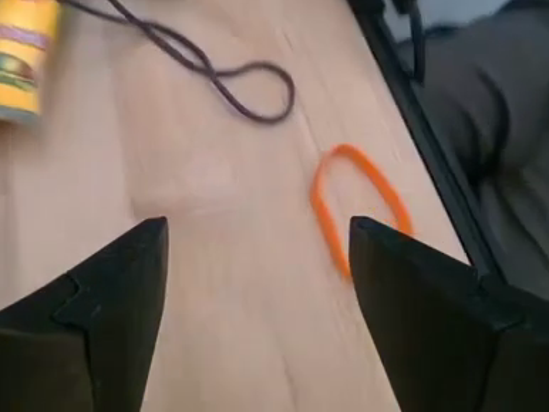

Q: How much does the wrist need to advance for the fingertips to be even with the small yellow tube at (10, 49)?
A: 3.6 inches
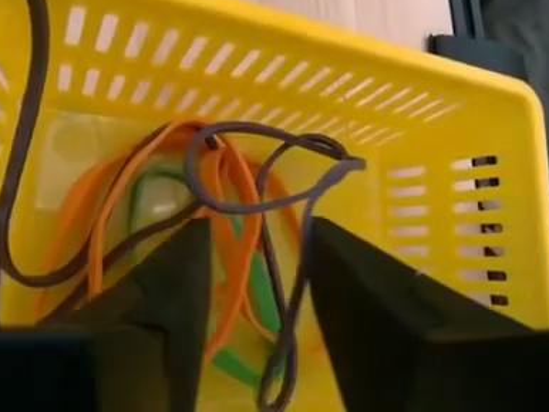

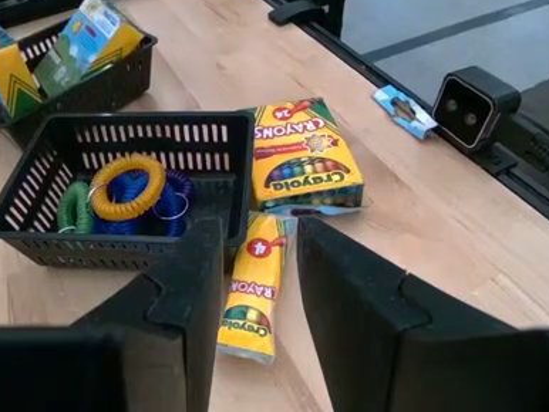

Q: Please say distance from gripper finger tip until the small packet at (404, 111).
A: 12.4 inches
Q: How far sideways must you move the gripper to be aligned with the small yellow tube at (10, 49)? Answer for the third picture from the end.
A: 3.7 inches left
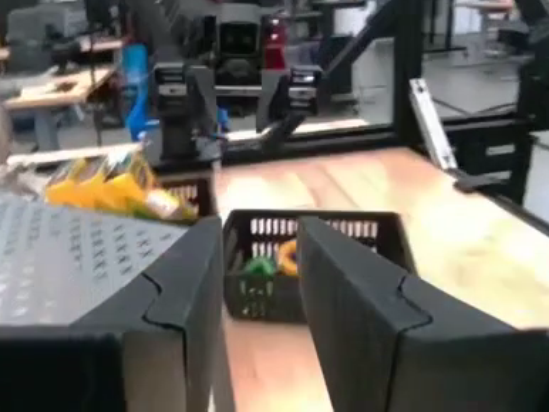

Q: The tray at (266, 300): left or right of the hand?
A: right
